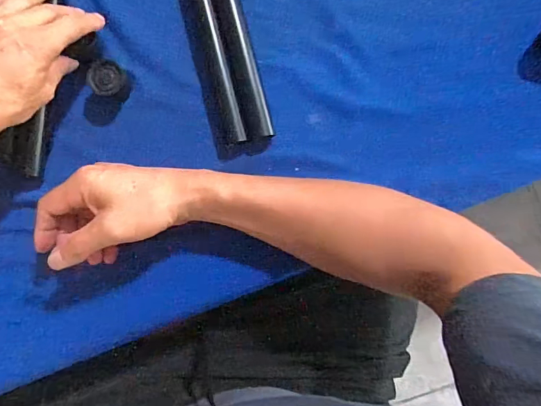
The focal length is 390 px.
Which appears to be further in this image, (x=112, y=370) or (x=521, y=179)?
(x=112, y=370)

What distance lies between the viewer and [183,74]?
0.388 meters

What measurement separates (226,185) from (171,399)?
30.5 centimetres

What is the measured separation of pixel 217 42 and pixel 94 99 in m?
0.139

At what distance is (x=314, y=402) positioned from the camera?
0.365m

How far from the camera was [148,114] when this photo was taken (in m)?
0.395

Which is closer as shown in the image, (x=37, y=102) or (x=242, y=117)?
(x=37, y=102)

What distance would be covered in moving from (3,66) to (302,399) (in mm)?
373

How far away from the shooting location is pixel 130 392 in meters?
0.500

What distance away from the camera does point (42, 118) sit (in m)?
0.369

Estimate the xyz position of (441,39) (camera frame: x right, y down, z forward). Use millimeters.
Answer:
(185, -178, 418)

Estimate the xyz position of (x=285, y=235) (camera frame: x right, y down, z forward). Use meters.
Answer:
(0.012, 0.026, 0.350)

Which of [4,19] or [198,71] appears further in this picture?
[198,71]

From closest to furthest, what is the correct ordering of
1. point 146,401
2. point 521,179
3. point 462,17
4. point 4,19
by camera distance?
point 4,19
point 521,179
point 462,17
point 146,401

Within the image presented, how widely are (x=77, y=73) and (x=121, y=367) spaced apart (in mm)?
357

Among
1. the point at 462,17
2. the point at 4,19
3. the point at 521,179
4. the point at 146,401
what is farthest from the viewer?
the point at 146,401

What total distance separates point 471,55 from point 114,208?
1.240ft

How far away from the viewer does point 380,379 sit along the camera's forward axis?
0.514 m

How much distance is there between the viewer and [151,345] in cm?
50.6

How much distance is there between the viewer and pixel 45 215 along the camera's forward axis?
0.323 metres

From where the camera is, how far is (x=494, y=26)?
392 mm

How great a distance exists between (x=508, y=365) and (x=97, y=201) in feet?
0.986

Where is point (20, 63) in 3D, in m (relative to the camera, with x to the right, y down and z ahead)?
(-0.194, -0.108, 0.286)
